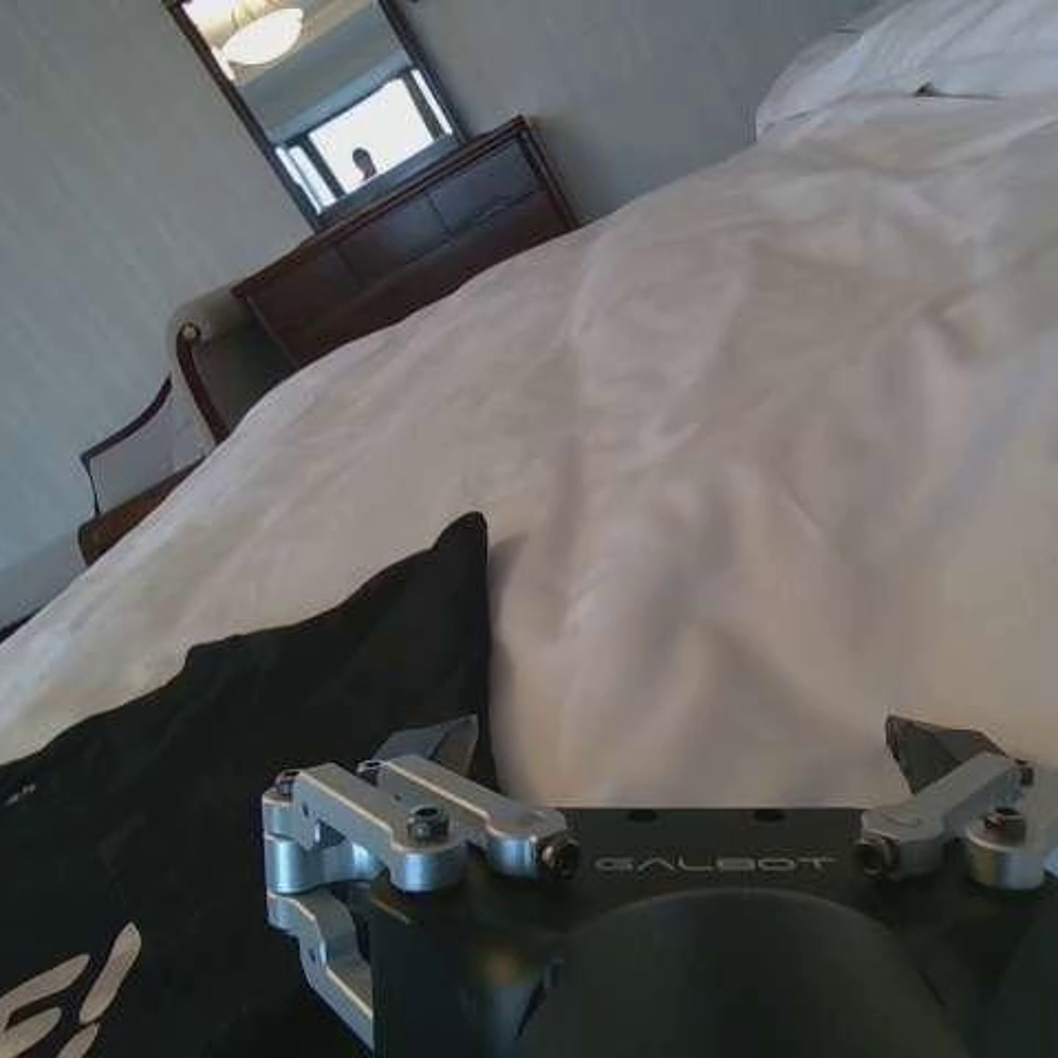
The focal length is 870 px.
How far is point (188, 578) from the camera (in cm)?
61.0
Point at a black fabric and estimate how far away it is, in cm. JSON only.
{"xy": [126, 825], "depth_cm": 33.4}
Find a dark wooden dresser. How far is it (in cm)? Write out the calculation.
Position in the image: (488, 203)
Endpoints: (260, 322), (551, 169)
Size in the image = sqrt((551 - 260)^2 + (322 - 169)^2) = 329 px
Physical size ≈ 114.4 cm
Depth = focal length * physical size / size in the image = 870 * 114.4 / 329 = 302.5 cm
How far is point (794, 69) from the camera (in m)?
1.372
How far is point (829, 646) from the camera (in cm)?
23.6
